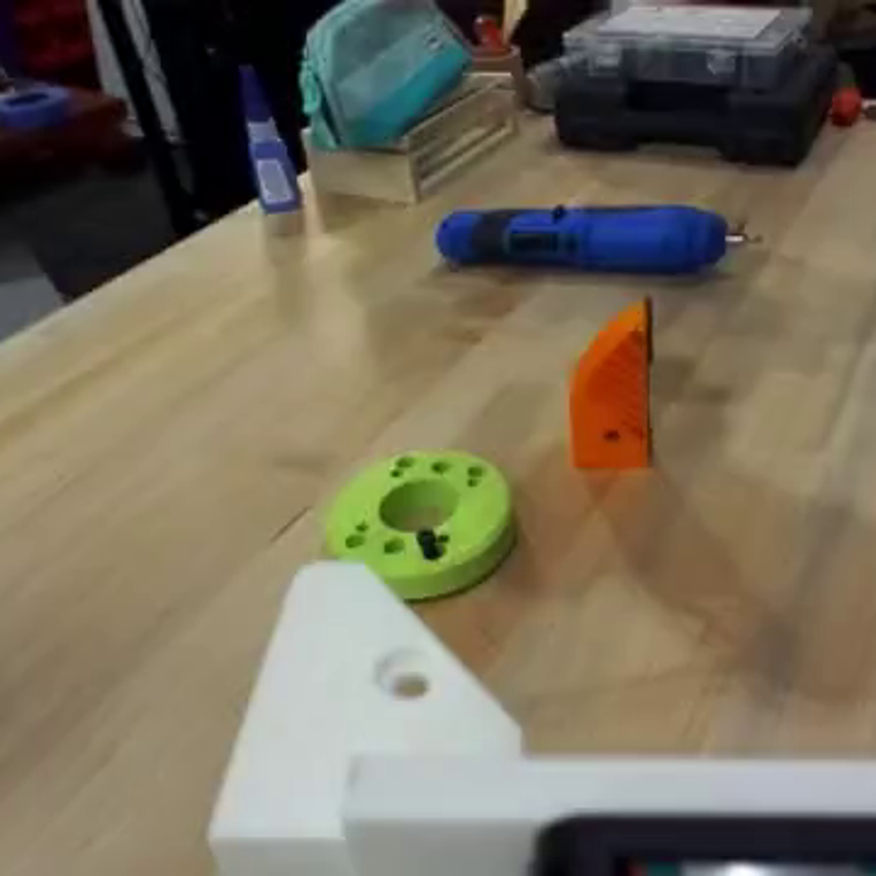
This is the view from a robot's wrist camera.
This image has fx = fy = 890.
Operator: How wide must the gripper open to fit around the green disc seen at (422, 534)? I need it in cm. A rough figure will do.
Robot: 8
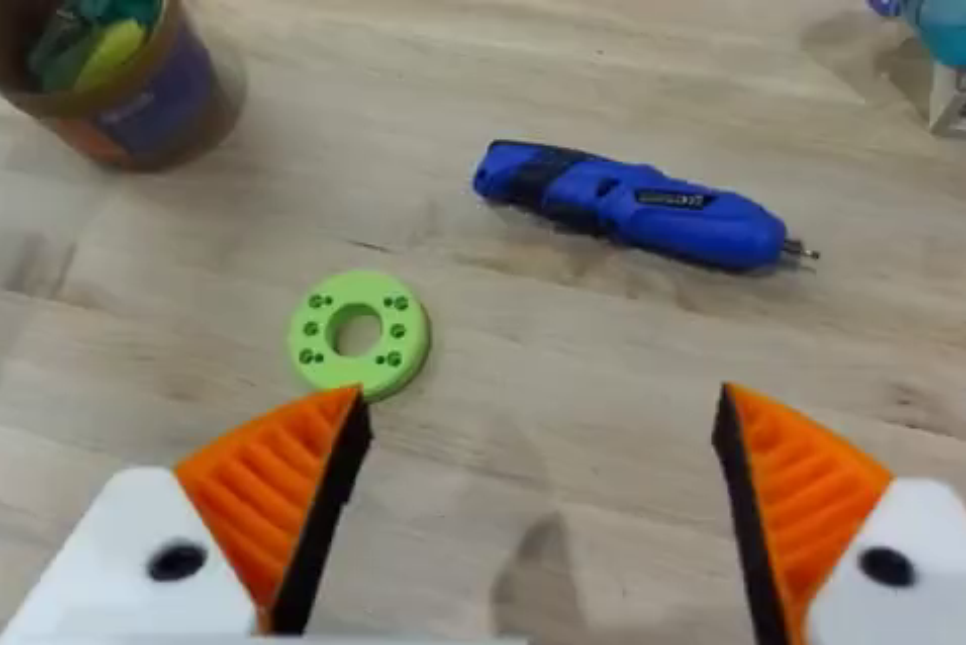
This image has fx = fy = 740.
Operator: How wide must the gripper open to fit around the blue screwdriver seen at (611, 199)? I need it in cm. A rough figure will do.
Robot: 5
